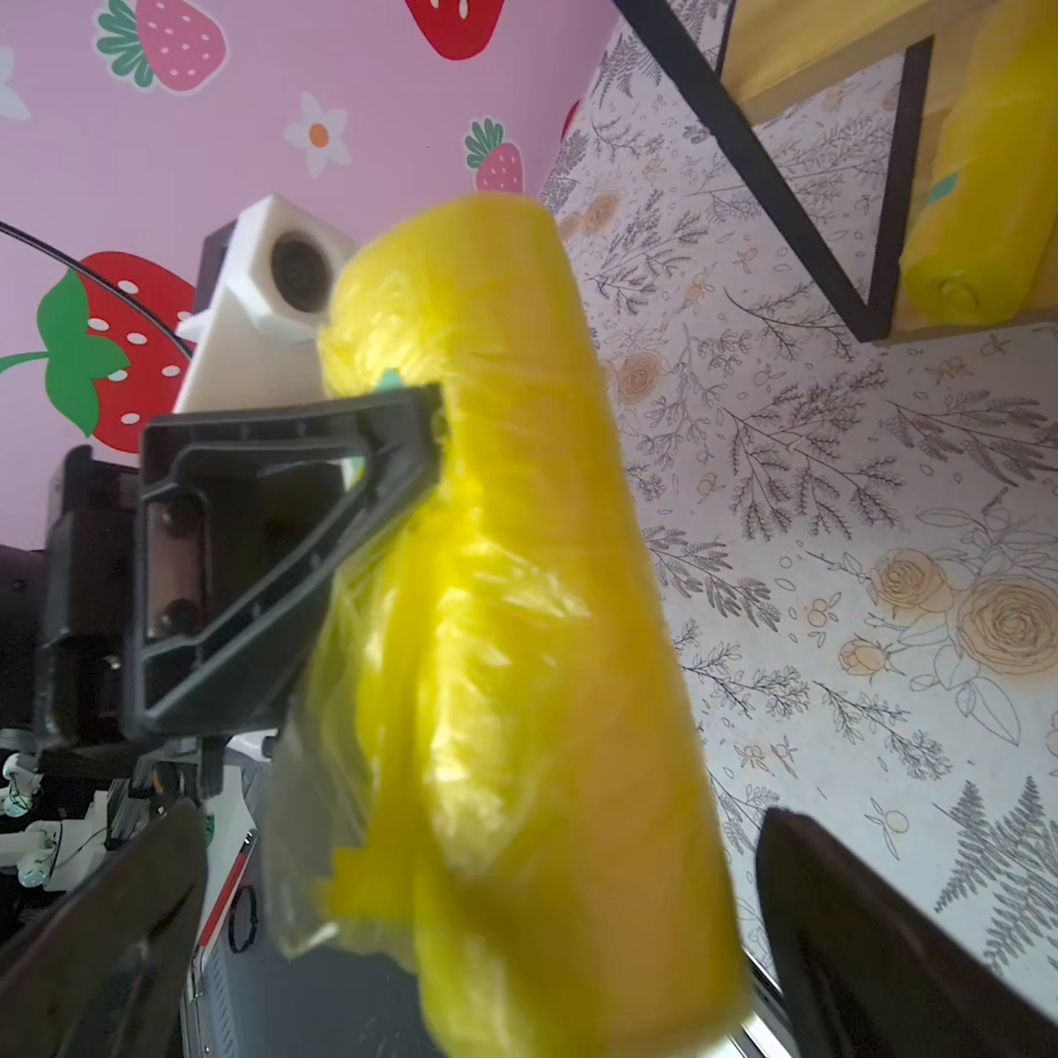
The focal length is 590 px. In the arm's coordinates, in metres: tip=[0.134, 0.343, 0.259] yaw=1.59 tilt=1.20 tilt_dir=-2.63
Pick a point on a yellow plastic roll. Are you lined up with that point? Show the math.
Yellow plastic roll: at (1046, 49)
Where the gripper would land if lowered straight down: (963, 869)
Error right in the image ≈ 0.134 m
Error up in the image ≈ 0.282 m
Image right, in the arm's axes = (cos(yaw), sin(yaw)) = (cos(1.59), sin(1.59)) = (-0.019, 1.000)
Image up, in the arm's axes = (-sin(yaw), cos(yaw)) = (-1.000, -0.019)
Move = error right × image right + error up × image up = 0.134 × (-0.019, 1.000) + 0.282 × (-1.000, -0.019) = (-0.285, 0.129) m
Target = tip + move = (0.134, 0.343) + (-0.285, 0.129) = (-0.151, 0.472) m
Length of the move = √((-0.285)² + 0.129²) = 0.313 m
Lined up (within 0.02 m)? 0.313 ≥ 0.02, so no
